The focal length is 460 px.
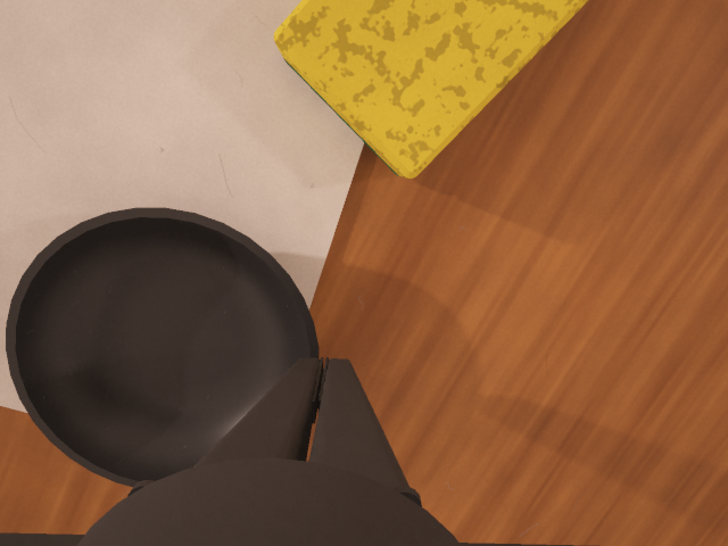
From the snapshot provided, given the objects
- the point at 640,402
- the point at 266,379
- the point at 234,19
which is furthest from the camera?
the point at 640,402

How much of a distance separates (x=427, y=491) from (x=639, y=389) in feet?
0.327

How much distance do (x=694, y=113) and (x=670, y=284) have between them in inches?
2.54

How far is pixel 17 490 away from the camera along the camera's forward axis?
188mm

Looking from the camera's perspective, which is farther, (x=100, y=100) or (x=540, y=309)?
(x=540, y=309)

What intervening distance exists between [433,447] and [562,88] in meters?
0.148

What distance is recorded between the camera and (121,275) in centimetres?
16.1

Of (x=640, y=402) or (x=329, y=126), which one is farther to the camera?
(x=640, y=402)

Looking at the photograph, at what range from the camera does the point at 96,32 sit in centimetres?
14.8

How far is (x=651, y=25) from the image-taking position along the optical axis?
0.517ft

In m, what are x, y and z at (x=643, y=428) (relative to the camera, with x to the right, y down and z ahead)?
(0.119, 0.066, 0.195)

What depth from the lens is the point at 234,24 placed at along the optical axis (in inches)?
5.87

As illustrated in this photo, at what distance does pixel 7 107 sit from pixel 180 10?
0.218 feet

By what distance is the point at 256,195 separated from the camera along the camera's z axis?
162 mm

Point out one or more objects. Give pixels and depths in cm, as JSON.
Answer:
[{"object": "sponge", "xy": [414, 64], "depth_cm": 13.0}, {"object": "bowl", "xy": [150, 339], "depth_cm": 16.8}]

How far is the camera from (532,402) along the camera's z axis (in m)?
0.189

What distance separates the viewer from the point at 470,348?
18.2 centimetres

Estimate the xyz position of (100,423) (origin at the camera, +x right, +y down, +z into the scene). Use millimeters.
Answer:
(-95, 55, 165)
